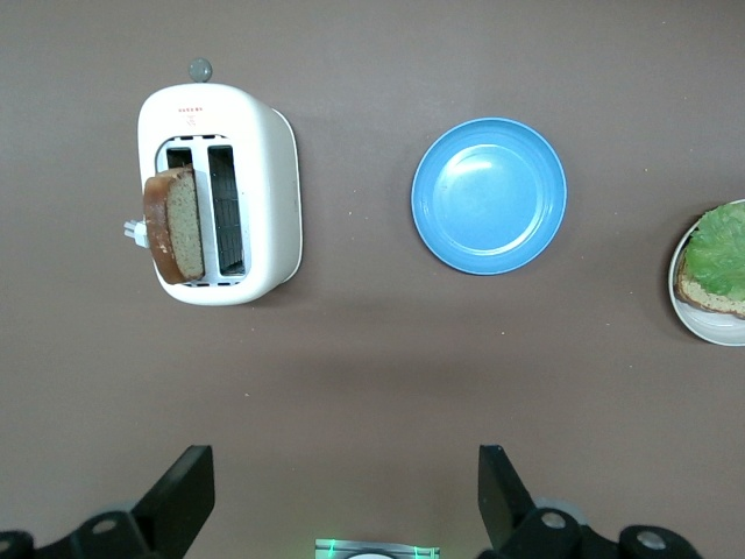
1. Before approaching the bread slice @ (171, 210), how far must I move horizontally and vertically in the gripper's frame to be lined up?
left by 17.0 centimetres; up by 10.7 centimetres
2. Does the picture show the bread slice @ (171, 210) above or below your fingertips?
above
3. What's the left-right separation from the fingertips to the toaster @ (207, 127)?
left by 15.3 centimetres
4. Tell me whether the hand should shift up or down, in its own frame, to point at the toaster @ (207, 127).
up
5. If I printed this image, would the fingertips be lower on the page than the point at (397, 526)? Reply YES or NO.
NO
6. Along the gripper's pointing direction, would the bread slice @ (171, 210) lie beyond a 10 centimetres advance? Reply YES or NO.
YES
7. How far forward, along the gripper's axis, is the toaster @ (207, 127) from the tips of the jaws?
28.7 centimetres
